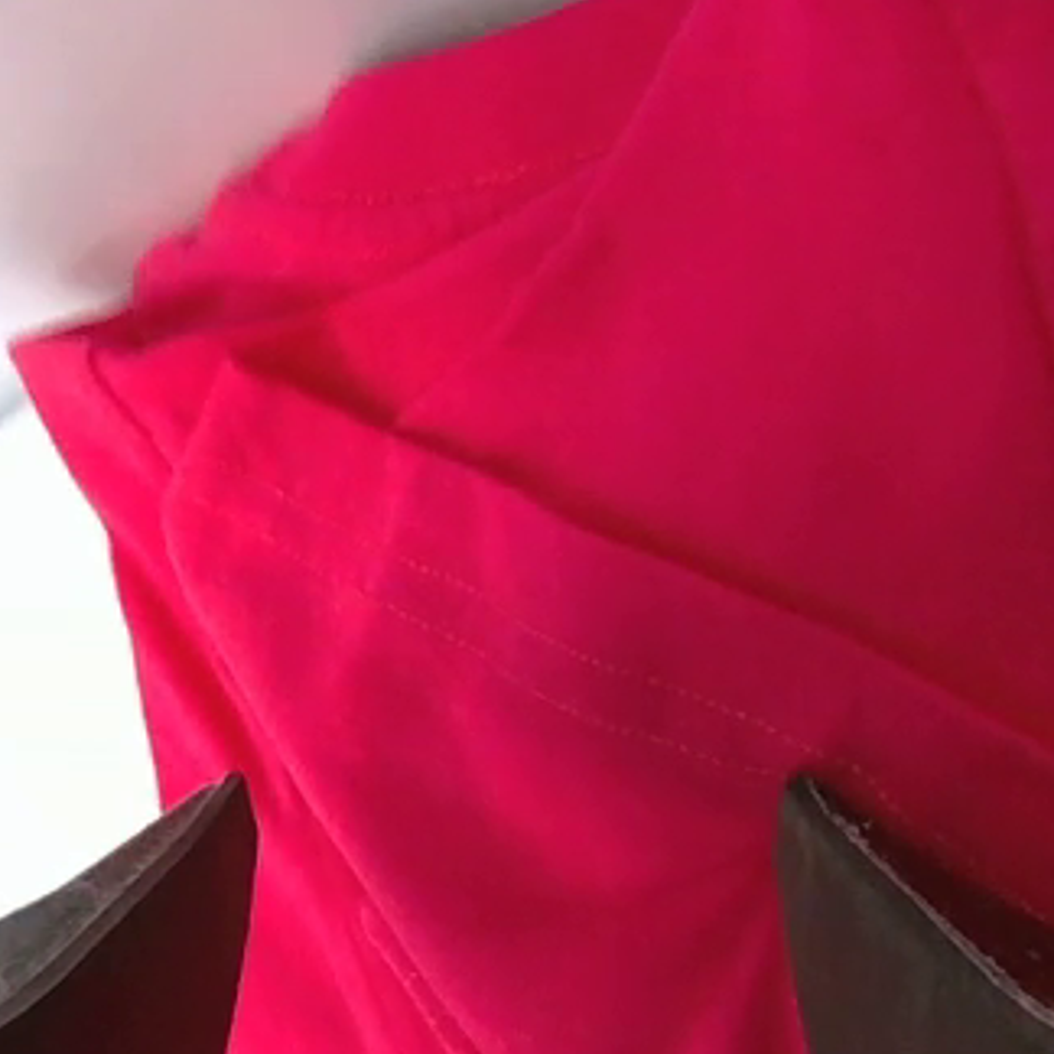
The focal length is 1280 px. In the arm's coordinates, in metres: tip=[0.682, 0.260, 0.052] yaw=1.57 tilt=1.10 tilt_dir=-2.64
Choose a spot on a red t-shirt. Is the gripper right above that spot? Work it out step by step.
Red t-shirt: pixel (961, 349)
Spot straight below the gripper: (618, 802)
Offset right in the image ≈ 0.044 m
Offset up in the image ≈ 0.052 m
Image right, in the arm's axes = (cos(yaw), sin(yaw)) = (cos(1.57), sin(1.57)) = (0.001, 1.000)
Image up, in the arm's axes = (-sin(yaw), cos(yaw)) = (-1.000, 0.001)
Move = offset right * image right + offset up * image up = 0.044 * (0.001, 1.000) + 0.052 * (-1.000, 0.001) = (-0.052, 0.044) m
New position = tip + move = (0.682, 0.260) + (-0.052, 0.044) = (0.630, 0.304) m
Distance to move = sqrt((-0.052)^2 + 0.044^2) = 0.068 m
Lined up (within 0.02 m)? 0.068 >= 0.02, so no
